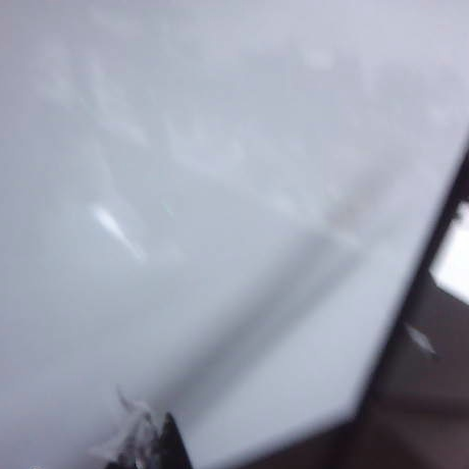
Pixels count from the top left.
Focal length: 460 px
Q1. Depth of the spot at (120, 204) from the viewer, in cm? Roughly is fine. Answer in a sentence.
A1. In camera coordinates, the spot at (120, 204) has a depth of 39 centimetres.

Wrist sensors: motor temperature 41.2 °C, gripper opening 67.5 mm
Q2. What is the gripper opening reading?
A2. 67.5 mm

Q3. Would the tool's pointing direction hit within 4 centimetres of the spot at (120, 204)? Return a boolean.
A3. False

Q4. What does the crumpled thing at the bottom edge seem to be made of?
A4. Perhaps thin plastic or foil

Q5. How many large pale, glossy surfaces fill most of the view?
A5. One

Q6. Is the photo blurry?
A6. Yes, the photo is quite blurry.

